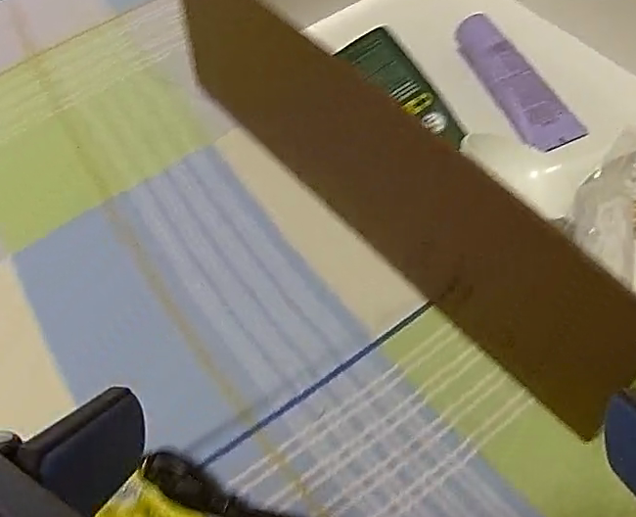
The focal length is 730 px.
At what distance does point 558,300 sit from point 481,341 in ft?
0.249

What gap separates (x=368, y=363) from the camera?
340mm

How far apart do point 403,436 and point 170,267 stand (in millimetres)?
148

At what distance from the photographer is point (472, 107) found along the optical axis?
43.5 centimetres

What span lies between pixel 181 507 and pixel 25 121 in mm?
277

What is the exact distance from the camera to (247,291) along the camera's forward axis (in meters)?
0.367

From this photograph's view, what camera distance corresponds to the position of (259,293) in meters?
0.366

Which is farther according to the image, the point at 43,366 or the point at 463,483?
the point at 43,366

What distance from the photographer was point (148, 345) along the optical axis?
0.351 metres

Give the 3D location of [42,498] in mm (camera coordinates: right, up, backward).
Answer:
(-33, -29, -80)

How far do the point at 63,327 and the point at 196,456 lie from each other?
101mm

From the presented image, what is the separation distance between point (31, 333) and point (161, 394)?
0.081 meters

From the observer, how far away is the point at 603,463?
11.88 inches

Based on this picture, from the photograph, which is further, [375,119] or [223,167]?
[223,167]

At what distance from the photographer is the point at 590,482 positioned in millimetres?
297

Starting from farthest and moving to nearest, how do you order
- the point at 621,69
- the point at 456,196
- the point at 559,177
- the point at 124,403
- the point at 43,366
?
the point at 621,69, the point at 559,177, the point at 43,366, the point at 456,196, the point at 124,403

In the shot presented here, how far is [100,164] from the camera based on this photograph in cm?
42.2

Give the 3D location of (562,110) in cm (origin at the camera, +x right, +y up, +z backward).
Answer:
(14.7, 8.9, -41.8)

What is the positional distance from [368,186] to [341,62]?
0.066 metres

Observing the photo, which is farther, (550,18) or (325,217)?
(550,18)

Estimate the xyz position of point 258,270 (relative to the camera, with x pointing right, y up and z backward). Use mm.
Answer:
(-30, -6, -374)

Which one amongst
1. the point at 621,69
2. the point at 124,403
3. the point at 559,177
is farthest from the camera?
the point at 621,69

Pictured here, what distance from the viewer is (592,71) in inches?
17.80
